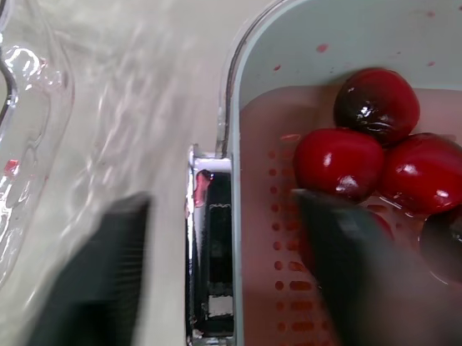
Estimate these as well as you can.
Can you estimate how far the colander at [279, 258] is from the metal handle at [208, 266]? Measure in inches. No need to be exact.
2 inches
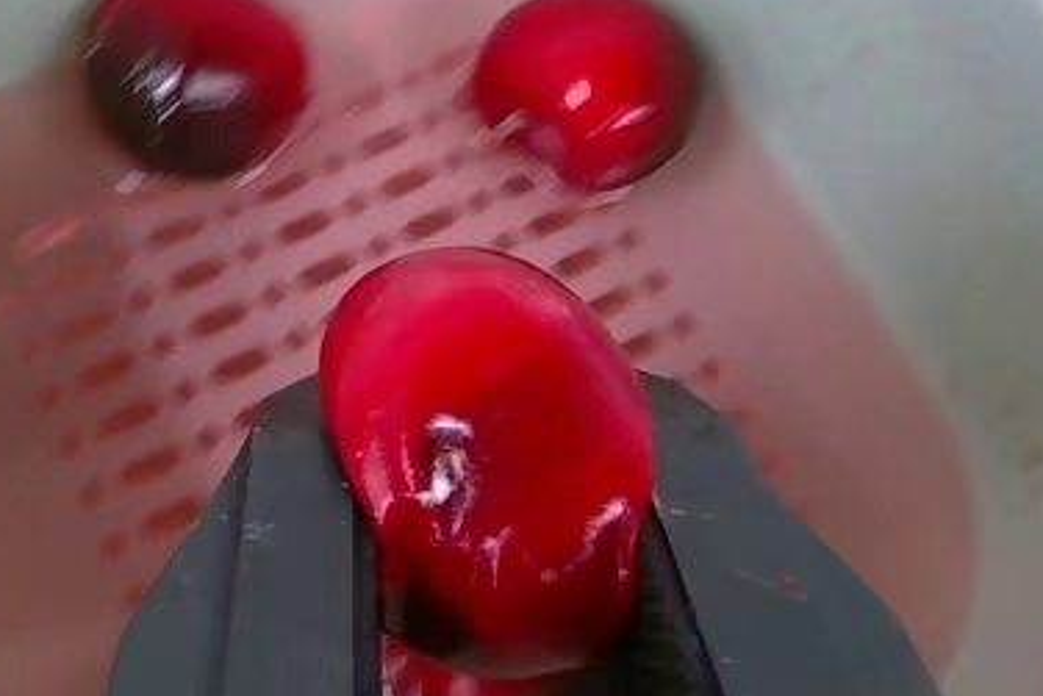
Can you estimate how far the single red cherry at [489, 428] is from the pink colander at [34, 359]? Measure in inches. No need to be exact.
4 inches
